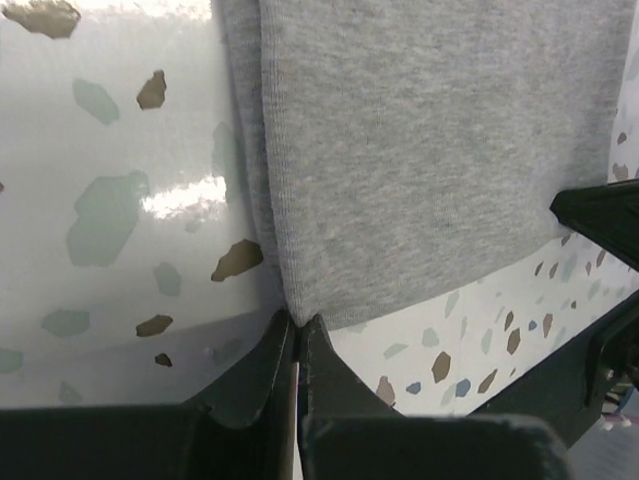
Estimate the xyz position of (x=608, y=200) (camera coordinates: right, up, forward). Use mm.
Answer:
(151, 21, 219)

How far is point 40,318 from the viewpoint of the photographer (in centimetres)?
10.7

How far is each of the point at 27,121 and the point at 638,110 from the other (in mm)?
339

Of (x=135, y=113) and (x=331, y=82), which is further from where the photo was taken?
(x=331, y=82)

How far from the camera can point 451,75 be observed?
0.159 m

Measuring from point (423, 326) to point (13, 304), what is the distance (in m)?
0.163

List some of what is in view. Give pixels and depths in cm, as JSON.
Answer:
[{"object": "cloth", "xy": [426, 161], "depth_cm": 16.3}]

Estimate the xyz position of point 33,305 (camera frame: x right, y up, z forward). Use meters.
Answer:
(-0.072, -0.016, 0.106)

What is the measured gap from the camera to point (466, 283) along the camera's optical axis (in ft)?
0.665

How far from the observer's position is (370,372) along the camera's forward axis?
191 mm

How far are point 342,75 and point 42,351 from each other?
11.5cm

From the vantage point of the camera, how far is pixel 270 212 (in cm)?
13.5

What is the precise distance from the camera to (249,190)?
0.132 m

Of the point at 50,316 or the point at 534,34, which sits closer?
the point at 50,316

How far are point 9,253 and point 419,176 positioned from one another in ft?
0.430

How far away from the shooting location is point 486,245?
0.660 feet

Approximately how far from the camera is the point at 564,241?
26.8 cm

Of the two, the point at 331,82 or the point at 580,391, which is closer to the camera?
the point at 331,82
